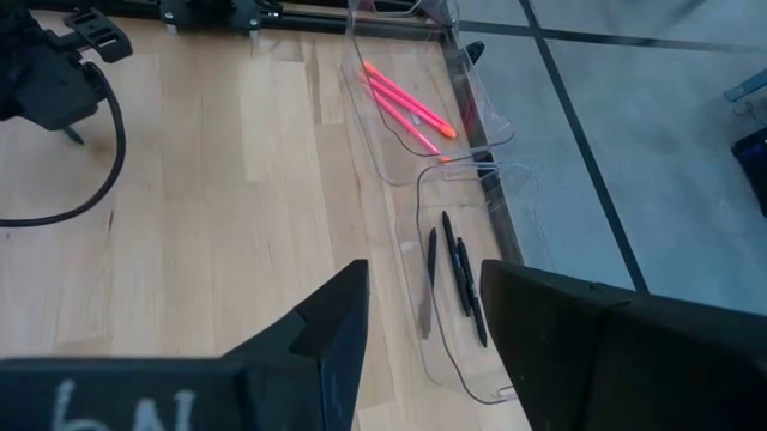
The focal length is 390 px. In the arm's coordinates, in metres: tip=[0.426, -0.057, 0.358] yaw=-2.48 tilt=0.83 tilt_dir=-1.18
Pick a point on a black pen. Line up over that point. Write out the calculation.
Black pen: at (461, 246)
Spot straight below the gripper: (302, 362)
Offset right in the picture ≈ 0.205 m
Offset up in the picture ≈ 0.156 m
Picture right, in the arm's axes = (cos(yaw), sin(yaw)) = (cos(-2.48), sin(-2.48)) = (-0.789, -0.614)
Picture up, in the arm's axes = (-sin(yaw), cos(yaw)) = (0.614, -0.789)
Move = offset right × picture right + offset up × picture up = 0.205 × (-0.789, -0.614) + 0.156 × (0.614, -0.789) = (-0.066, -0.249) m
New position = tip + move = (0.426, -0.057) + (-0.066, -0.249) = (0.360, -0.306) m
Distance to move = √((-0.066)² + (-0.249)²) = 0.258 m
Lined up already (within 0.02 m)? 0.258 ≥ 0.02, so no
